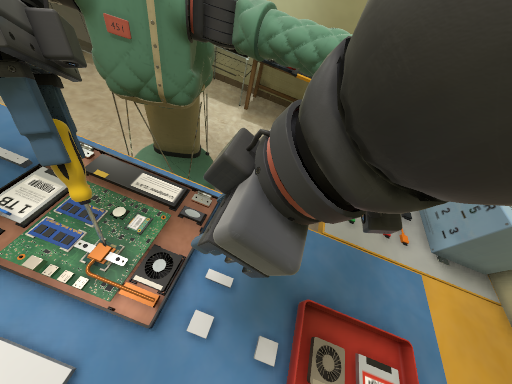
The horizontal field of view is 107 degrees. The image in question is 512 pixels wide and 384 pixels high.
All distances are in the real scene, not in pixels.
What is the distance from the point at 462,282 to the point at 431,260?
7.8 centimetres

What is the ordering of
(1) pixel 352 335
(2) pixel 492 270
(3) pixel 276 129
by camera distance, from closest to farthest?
(3) pixel 276 129, (1) pixel 352 335, (2) pixel 492 270

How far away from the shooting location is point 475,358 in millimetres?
363

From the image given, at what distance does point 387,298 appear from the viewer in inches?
15.43

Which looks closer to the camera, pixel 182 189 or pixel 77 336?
pixel 77 336

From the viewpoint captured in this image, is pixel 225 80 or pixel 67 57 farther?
pixel 225 80

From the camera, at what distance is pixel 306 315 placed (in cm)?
33.5

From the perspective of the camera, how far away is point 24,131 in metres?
0.165

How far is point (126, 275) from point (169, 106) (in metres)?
0.633

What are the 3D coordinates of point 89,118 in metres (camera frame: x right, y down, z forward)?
(-1.347, -0.595, 1.529)

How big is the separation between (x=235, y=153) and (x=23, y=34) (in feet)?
0.648

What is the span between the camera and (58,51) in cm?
16.5

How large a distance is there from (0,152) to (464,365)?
0.973 m

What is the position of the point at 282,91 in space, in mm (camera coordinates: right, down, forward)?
(315, -1194, 2245)

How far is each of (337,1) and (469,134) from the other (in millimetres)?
2304

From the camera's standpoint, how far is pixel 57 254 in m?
0.293

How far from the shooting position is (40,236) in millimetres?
299

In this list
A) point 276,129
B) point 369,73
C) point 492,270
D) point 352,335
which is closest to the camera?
point 369,73

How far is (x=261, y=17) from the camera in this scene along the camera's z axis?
493 millimetres

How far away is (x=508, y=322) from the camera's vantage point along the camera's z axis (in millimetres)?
425

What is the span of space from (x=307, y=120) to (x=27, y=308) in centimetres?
43.2

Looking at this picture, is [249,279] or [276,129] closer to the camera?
[276,129]

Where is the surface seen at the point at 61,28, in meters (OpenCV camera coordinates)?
(-0.167, -0.140, 0.162)
